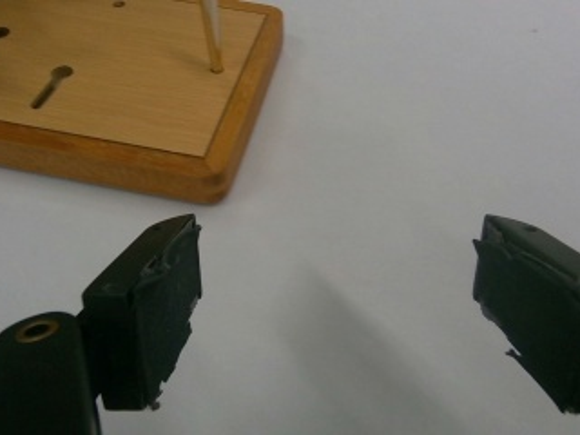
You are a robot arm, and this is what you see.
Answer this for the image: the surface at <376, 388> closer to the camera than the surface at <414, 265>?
Yes.
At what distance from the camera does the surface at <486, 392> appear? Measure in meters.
The surface at <486, 392> sits about 0.131 m away.
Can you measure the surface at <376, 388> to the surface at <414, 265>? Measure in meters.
0.050 m or so.
